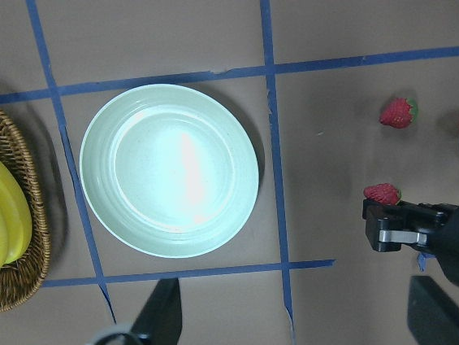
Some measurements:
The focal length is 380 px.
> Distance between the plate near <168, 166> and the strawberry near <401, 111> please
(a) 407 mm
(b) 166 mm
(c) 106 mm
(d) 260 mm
(d) 260 mm
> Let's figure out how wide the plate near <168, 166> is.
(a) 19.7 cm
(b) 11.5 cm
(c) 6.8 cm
(a) 19.7 cm
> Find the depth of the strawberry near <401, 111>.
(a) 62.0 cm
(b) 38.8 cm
(b) 38.8 cm
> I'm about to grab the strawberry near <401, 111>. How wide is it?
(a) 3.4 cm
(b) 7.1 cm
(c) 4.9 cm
(a) 3.4 cm
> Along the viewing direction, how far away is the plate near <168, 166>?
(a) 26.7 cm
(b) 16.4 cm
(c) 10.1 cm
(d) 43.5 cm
(d) 43.5 cm
